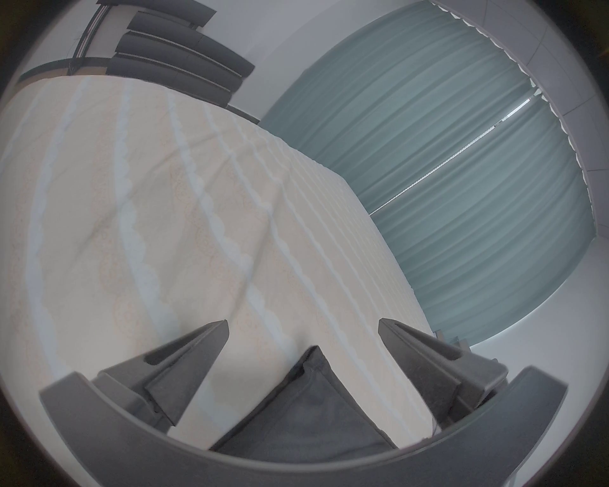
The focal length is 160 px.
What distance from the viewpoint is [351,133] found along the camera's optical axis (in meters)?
1.26

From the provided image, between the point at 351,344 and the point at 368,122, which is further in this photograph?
the point at 368,122

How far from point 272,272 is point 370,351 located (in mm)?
206

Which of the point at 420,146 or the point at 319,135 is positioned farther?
the point at 319,135

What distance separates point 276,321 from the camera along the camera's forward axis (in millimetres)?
139

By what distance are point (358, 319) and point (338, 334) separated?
0.07m

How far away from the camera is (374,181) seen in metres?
1.24

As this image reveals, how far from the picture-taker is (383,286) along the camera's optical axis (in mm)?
440

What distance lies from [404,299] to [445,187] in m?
1.01

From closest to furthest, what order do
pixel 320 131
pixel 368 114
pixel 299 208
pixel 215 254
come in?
pixel 215 254 < pixel 299 208 < pixel 368 114 < pixel 320 131

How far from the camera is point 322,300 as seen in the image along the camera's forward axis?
203 millimetres

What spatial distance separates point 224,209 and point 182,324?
0.12 metres

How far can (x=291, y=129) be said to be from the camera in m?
1.54

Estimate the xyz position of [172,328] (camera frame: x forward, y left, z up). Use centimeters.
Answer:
(7.7, 8.1, -5.3)

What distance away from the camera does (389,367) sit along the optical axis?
23.8 cm

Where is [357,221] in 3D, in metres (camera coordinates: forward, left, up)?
(0.640, -0.216, 0.089)

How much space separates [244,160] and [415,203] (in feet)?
4.32

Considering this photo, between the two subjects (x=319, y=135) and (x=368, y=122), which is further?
(x=319, y=135)

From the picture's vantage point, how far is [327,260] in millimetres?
270

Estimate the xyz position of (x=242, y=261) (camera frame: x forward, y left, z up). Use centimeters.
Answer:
(14.5, 5.6, -1.6)

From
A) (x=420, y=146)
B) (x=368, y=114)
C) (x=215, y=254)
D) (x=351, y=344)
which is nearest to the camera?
(x=215, y=254)

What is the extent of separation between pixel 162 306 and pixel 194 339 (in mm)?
40

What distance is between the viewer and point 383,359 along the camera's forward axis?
0.24m
